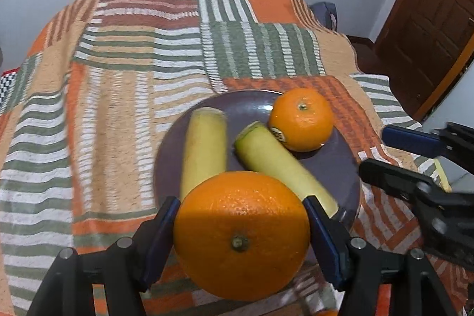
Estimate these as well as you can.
The physical width of the smaller orange located at [302, 124] comes out to 6 centimeters.
Between the patchwork bedspread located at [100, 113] and the big orange located at [242, 233], the one more in the foreground is the big orange.
The distance between the camera and the smaller orange located at [302, 124] comes out to 18 centimeters.
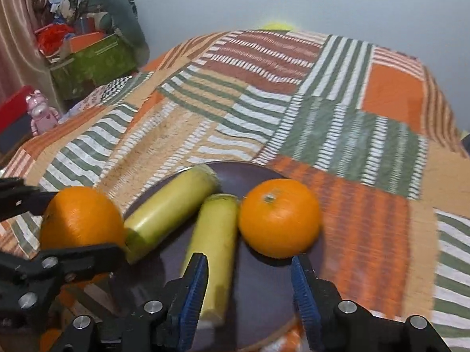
Between the big orange located at [81, 220] and the smaller orange located at [278, 216], the one more in the foreground is the big orange.
